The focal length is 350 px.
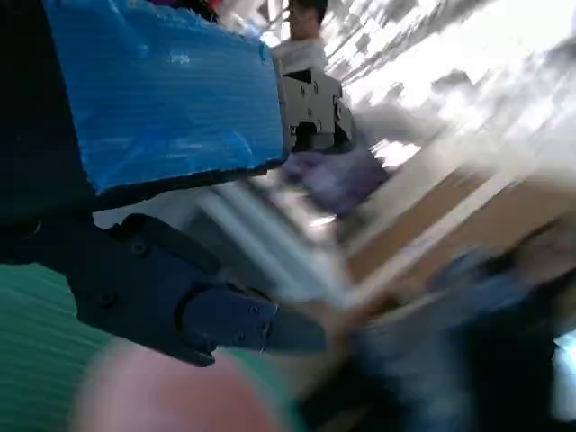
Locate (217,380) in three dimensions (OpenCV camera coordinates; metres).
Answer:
(-0.069, 0.160, 0.347)

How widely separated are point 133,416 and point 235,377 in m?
0.10

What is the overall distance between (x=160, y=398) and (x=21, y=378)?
0.371ft

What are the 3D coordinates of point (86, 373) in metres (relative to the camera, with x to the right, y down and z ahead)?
(-0.181, 0.140, 0.315)

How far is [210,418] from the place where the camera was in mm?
338

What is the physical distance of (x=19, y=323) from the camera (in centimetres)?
30.0

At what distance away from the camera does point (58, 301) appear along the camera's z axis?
0.35m

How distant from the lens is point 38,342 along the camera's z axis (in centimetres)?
30.0

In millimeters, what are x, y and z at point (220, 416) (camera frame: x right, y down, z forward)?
(-64, 193, 341)

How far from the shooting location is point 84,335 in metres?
0.34

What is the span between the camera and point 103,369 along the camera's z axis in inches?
12.98

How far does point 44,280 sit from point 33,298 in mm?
28

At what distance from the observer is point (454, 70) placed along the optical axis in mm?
3750

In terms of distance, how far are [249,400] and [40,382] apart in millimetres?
182

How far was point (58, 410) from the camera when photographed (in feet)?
0.90

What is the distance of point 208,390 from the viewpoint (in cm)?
34.3
